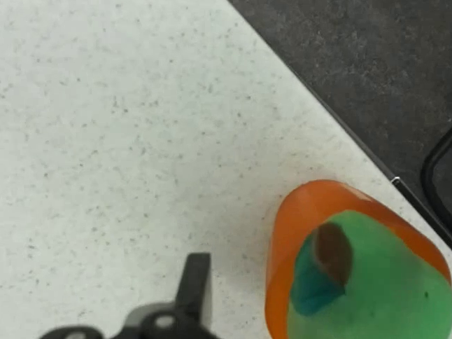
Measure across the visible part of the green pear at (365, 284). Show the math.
Physical span: about 7.1 cm
Edge pixels: (266, 284), (451, 284)
Span in pixels = 451 - 266 = 185 px
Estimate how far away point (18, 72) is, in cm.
24.3
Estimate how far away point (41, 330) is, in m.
0.303
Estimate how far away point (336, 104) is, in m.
1.164
